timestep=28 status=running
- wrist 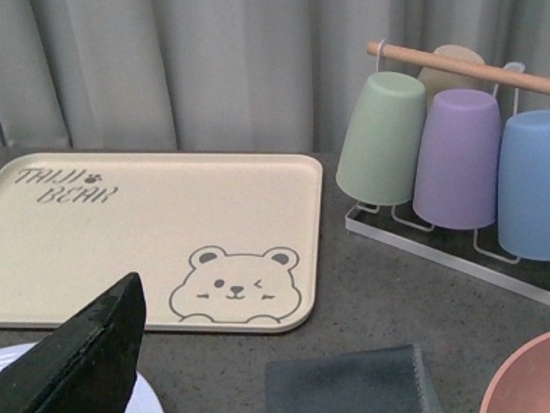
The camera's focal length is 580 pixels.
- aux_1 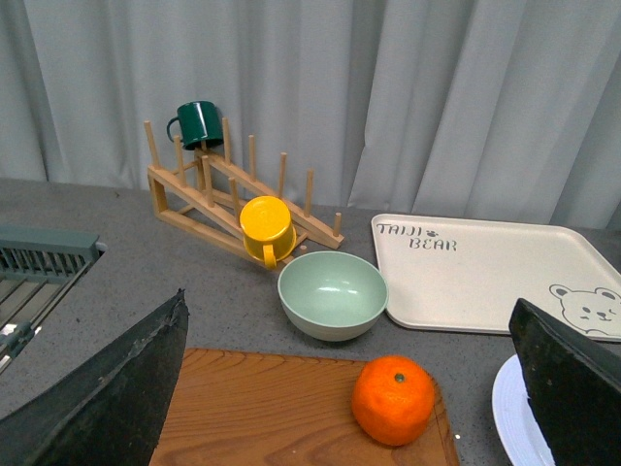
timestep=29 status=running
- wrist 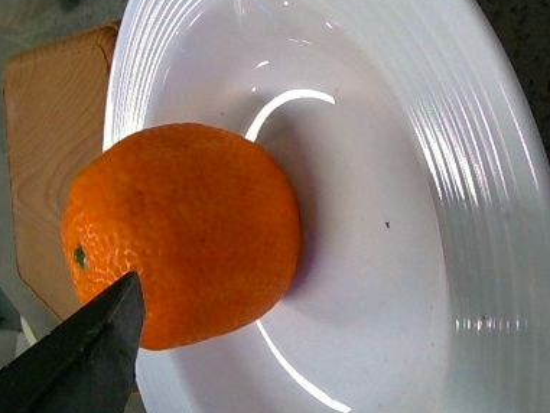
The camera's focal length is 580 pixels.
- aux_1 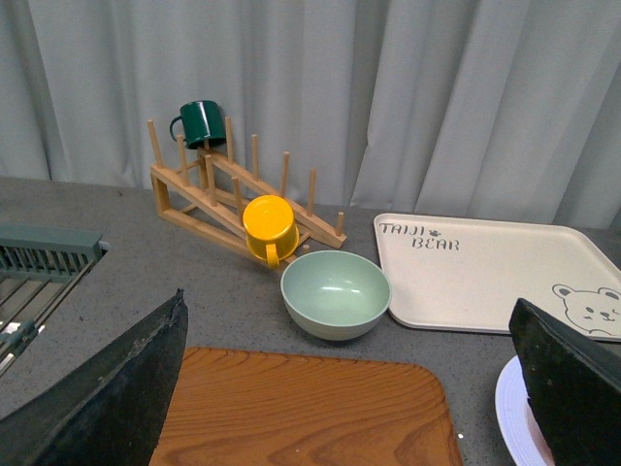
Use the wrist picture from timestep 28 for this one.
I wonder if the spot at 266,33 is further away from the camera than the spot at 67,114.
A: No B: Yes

A

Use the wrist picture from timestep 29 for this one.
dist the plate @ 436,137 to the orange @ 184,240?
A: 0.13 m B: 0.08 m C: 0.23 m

B

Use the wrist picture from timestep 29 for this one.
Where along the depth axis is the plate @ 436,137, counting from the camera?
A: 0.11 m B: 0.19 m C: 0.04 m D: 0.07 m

A

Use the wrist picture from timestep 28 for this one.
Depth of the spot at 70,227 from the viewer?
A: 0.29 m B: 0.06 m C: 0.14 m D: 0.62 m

D

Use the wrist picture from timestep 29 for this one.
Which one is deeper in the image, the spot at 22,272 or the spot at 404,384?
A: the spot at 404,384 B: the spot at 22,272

B

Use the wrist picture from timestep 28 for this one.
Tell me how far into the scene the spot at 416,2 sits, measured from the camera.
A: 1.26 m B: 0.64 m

B

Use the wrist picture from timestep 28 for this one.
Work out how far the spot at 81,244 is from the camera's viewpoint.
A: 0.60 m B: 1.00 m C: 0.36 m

A

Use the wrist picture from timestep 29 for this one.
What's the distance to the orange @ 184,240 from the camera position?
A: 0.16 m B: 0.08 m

A

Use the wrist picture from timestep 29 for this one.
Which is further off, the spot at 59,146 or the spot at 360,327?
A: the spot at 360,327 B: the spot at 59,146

B

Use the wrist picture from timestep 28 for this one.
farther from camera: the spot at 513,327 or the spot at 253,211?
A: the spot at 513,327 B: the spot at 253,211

B

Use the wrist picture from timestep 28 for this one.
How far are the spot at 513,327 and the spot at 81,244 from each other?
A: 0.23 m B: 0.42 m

B

